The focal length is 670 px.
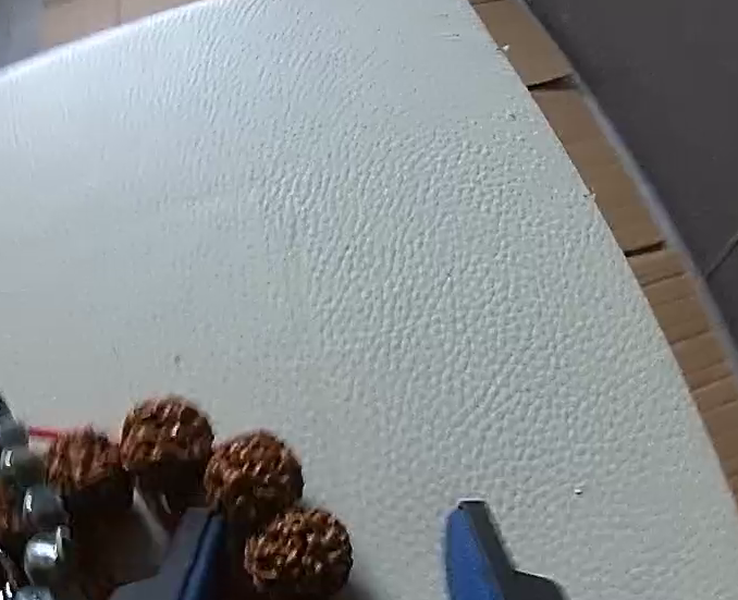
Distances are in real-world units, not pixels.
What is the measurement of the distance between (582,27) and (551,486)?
765mm

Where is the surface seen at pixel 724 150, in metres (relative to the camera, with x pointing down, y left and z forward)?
(-0.147, -0.338, 0.566)

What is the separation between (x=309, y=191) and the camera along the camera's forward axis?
0.164 meters

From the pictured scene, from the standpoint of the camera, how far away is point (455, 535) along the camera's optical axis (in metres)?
0.115

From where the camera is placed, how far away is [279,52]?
0.189 m

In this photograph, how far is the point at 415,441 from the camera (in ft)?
0.439

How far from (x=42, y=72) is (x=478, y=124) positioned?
0.461ft

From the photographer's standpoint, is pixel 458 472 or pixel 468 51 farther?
pixel 468 51

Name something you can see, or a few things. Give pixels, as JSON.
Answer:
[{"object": "brown rudraksha bracelet", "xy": [287, 566]}]

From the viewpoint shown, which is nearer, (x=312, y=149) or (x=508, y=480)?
(x=508, y=480)

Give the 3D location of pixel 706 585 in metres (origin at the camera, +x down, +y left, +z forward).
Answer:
(0.056, -0.069, 0.114)

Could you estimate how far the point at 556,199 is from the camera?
159 millimetres

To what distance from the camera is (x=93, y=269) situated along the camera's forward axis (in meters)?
0.157

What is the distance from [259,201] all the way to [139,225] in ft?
0.102

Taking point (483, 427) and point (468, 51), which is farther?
point (468, 51)

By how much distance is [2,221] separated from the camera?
16.7 cm

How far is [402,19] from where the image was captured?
19.2cm

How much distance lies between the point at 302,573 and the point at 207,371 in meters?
0.052
